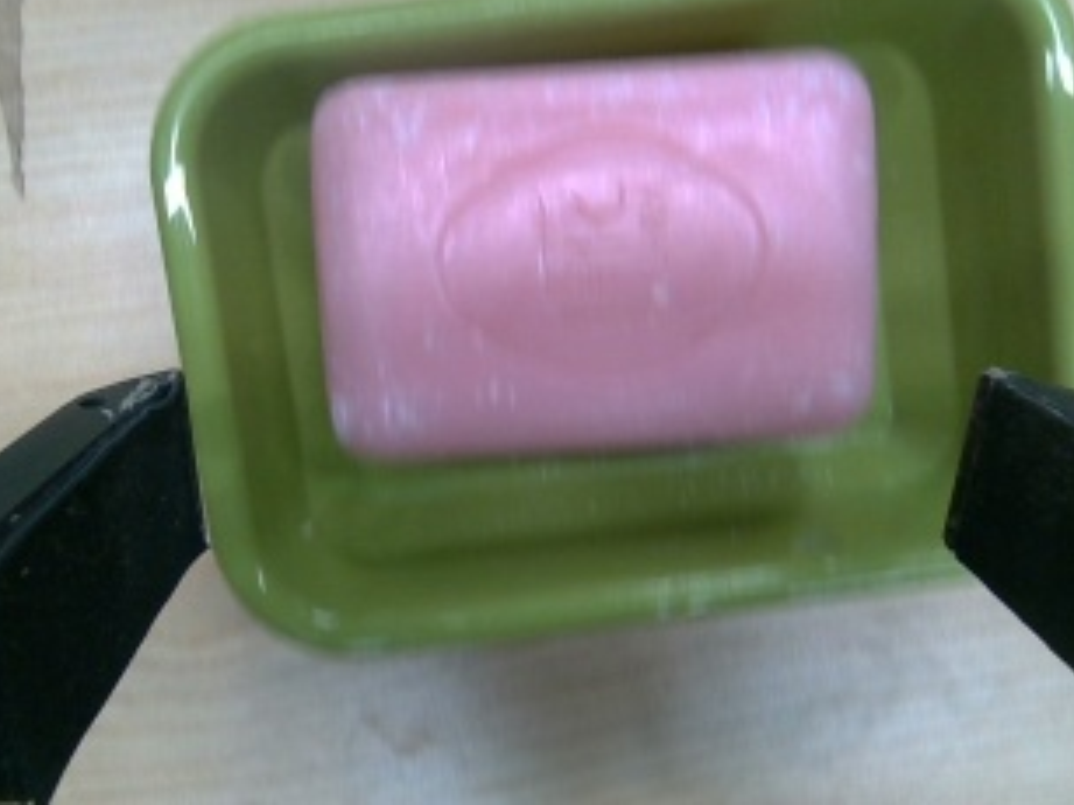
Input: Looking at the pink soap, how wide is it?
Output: 5.2 centimeters
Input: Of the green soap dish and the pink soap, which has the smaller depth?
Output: the pink soap
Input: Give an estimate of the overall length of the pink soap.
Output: 7.3 centimeters
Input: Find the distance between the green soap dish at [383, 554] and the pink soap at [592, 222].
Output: 6.4 centimeters
